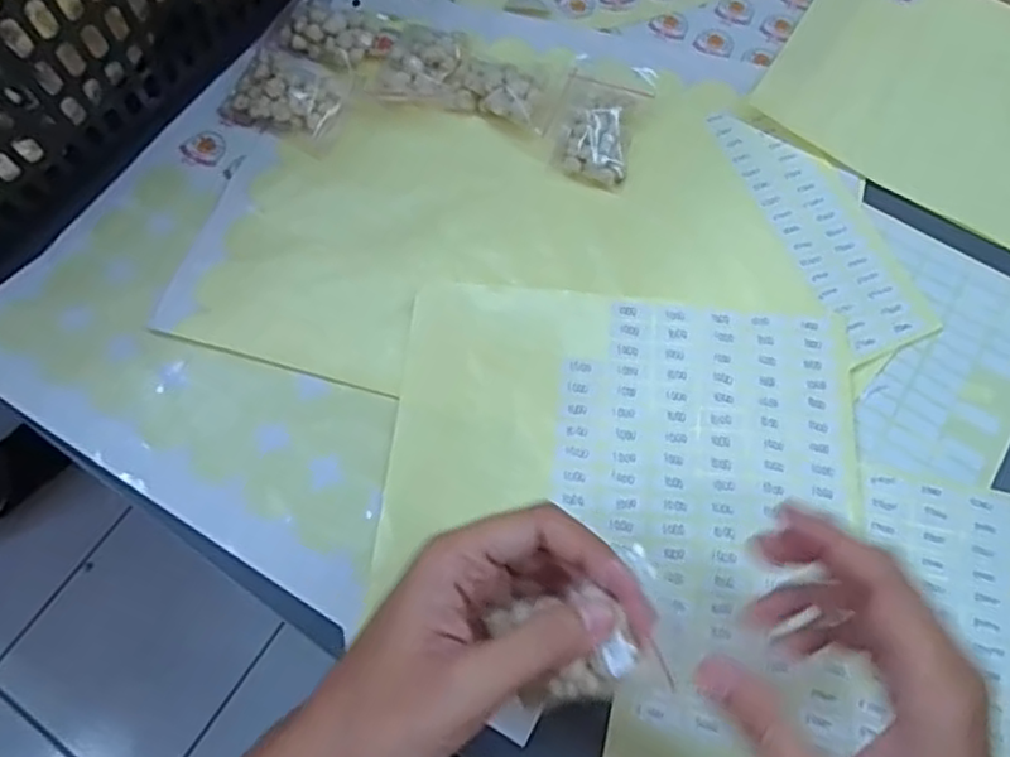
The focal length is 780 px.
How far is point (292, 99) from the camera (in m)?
0.420
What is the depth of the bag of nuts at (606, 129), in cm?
42.4
